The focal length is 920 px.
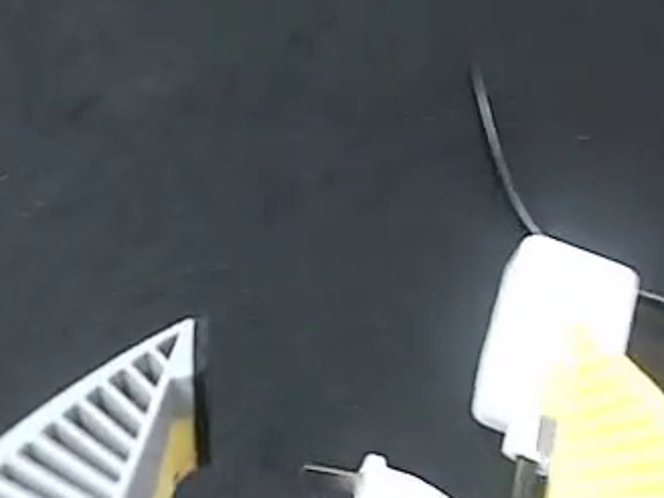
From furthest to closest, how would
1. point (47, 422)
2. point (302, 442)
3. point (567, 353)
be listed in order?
point (302, 442)
point (567, 353)
point (47, 422)

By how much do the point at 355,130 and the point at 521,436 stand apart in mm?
93

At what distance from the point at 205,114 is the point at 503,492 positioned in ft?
0.407

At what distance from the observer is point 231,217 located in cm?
24.3

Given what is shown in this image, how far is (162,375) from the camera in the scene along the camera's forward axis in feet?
0.359

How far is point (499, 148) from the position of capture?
0.262 m

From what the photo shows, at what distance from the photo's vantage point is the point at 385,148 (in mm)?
258

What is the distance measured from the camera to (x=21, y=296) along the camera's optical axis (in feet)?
0.743

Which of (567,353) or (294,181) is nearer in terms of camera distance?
(567,353)

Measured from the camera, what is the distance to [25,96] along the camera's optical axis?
0.248 meters

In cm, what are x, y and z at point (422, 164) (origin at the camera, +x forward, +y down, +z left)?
(25.8, -2.3, -2.5)

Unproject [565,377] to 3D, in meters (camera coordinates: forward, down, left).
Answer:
(0.116, 0.015, -0.028)

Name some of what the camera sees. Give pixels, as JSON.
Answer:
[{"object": "socket", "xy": [549, 322]}]

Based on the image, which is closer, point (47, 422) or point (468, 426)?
point (47, 422)

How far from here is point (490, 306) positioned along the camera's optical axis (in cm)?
24.4

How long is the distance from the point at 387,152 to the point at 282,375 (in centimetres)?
7.0

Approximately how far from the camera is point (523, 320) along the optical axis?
0.733 ft
